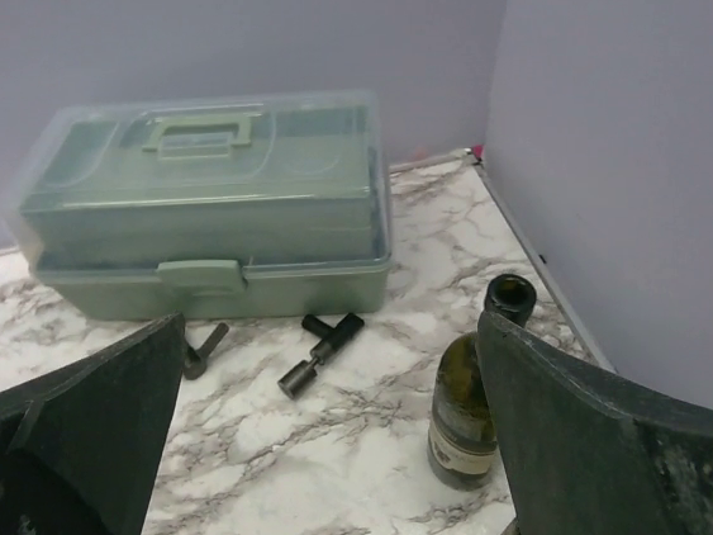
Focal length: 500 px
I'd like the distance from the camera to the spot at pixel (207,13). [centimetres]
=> 58.3 centimetres
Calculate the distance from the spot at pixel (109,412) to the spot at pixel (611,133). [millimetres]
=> 552 millimetres
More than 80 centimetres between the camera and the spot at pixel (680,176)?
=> nope
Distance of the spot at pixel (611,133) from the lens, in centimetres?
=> 52.0 centimetres
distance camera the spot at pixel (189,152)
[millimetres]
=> 534 millimetres
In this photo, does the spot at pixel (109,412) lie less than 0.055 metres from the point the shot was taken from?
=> nope
